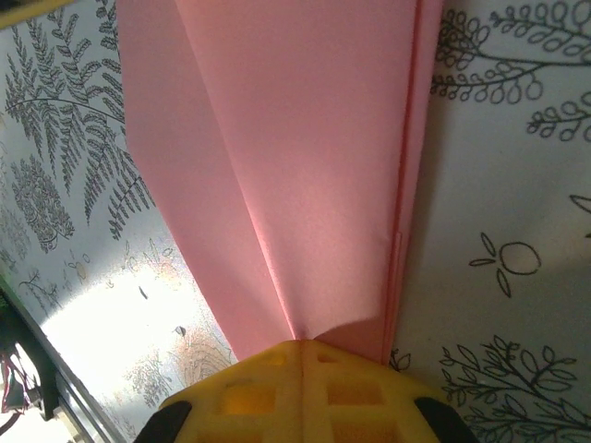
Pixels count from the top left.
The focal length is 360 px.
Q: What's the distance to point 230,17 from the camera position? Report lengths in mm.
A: about 72 millimeters
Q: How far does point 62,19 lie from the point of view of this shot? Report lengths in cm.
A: about 12.3 centimeters
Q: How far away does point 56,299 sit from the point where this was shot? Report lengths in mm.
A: about 214 millimeters
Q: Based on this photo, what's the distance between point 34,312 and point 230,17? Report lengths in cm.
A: about 27.5 centimeters
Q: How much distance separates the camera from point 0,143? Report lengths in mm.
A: about 198 millimeters
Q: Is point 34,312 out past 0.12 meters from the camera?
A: yes
